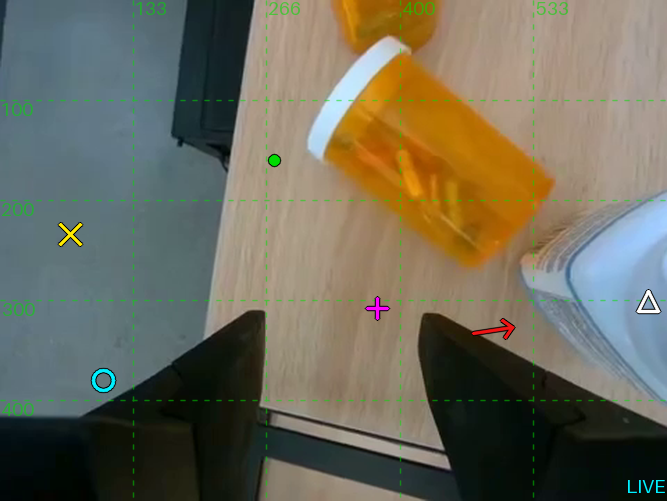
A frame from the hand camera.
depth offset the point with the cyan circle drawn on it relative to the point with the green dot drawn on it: 1.167 meters
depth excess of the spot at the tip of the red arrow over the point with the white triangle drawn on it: 0.073 meters
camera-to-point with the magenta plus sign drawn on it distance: 0.170 meters
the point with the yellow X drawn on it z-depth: 1.366 meters
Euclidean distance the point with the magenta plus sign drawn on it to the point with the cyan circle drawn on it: 1.436 meters
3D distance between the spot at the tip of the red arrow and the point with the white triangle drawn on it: 0.075 meters
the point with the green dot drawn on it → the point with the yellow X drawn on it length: 1.439 meters
